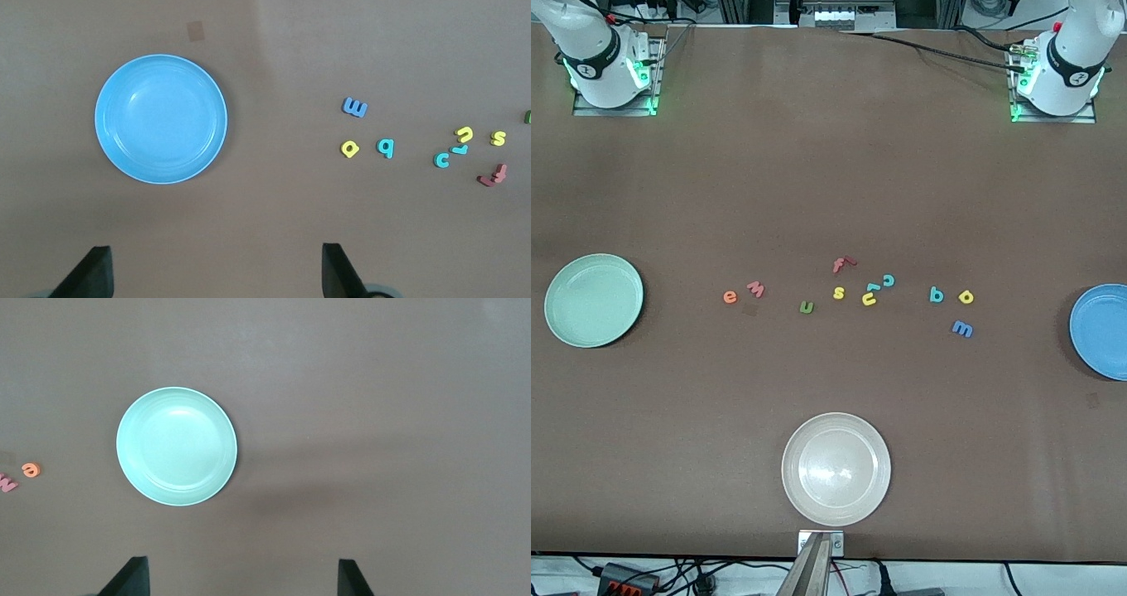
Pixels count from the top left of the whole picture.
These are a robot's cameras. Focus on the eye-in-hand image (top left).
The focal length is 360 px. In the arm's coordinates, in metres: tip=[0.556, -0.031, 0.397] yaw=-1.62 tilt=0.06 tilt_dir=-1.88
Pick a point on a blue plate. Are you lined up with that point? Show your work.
Blue plate: at (160, 118)
Going straight down, the gripper lands at: (220, 133)
Offset right in the image: about -0.094 m
Offset up in the image: about 0.022 m
Image right, in the arm's axes = (cos(yaw), sin(yaw)) = (cos(-1.62), sin(-1.62)) = (-0.049, -0.999)
Image up, in the arm's axes = (-sin(yaw), cos(yaw)) = (0.999, -0.049)
Move = offset right * image right + offset up * image up = -0.094 * (-0.049, -0.999) + 0.022 * (0.999, -0.049) = (0.027, 0.093) m
Goal = tip + move = (0.556, -0.031) + (0.027, 0.093) = (0.583, 0.062) m
Distance to move = sqrt(0.027^2 + 0.093^2) = 0.097 m
Lined up (within 0.02 m)? 0.097 >= 0.02, so no
